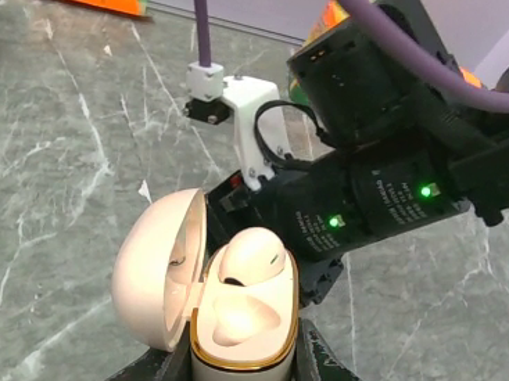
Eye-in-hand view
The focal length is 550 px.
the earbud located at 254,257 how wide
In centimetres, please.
1.5 centimetres.
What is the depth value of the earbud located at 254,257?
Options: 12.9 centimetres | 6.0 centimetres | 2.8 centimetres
12.9 centimetres
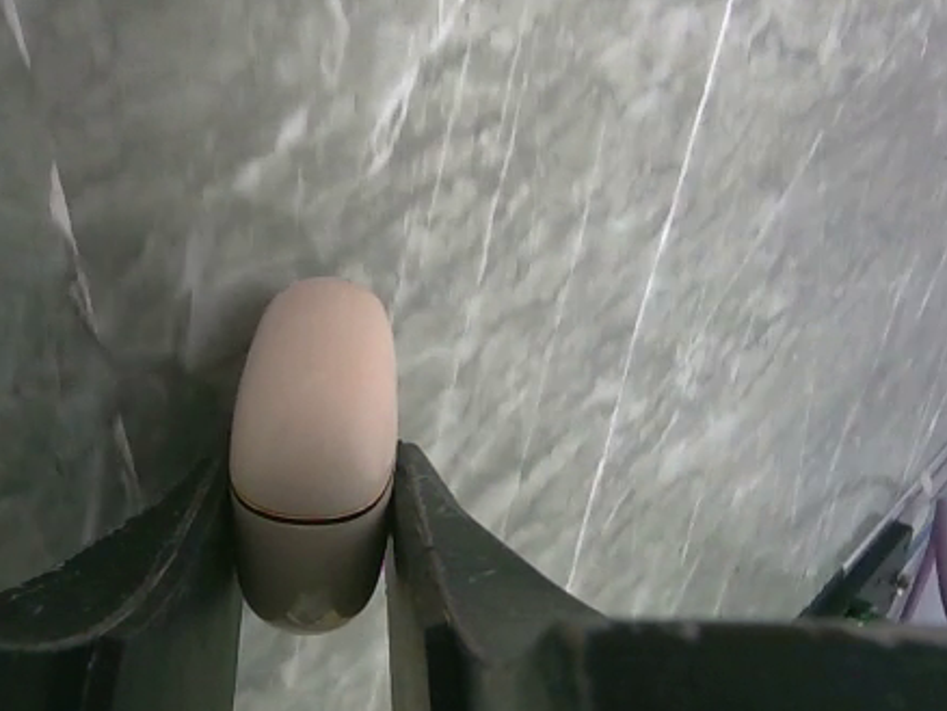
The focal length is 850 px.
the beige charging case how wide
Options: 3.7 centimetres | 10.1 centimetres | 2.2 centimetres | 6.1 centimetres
2.2 centimetres
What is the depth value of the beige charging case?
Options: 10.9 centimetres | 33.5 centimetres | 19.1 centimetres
10.9 centimetres
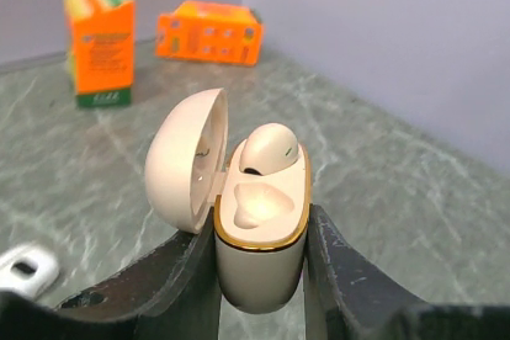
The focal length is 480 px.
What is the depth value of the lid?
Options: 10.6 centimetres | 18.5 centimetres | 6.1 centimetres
10.6 centimetres
